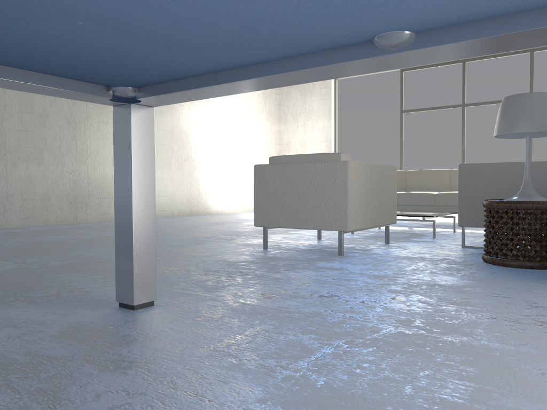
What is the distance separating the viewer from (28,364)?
3.76ft

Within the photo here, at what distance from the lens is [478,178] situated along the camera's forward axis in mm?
3220

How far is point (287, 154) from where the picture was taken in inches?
370

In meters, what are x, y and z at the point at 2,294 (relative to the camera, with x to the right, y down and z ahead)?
(-1.09, 0.36, 1.92)

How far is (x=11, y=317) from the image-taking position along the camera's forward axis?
5.13 ft

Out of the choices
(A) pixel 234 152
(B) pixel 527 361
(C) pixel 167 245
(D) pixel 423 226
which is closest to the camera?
(B) pixel 527 361

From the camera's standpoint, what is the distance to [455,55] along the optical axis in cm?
106

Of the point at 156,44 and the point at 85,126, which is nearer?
the point at 156,44

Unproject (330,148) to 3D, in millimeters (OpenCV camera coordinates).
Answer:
(1070, -1060, 8825)

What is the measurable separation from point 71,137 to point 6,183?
98 cm

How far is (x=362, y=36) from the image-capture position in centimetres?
103

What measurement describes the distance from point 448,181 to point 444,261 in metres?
3.41

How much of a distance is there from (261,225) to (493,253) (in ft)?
4.87

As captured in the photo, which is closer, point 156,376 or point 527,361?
point 156,376

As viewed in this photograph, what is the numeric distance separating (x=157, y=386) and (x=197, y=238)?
3.04 metres

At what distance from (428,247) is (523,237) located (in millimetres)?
934

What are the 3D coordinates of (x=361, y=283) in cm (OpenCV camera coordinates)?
(39, 35, 210)

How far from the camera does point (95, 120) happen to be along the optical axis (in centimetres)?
613

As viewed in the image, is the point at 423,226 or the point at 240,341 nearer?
the point at 240,341

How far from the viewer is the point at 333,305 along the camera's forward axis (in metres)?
1.71

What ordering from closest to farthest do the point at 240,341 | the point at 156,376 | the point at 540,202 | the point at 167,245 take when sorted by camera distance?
the point at 156,376 → the point at 240,341 → the point at 540,202 → the point at 167,245

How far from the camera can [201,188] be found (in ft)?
25.4

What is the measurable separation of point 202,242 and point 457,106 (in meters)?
5.59
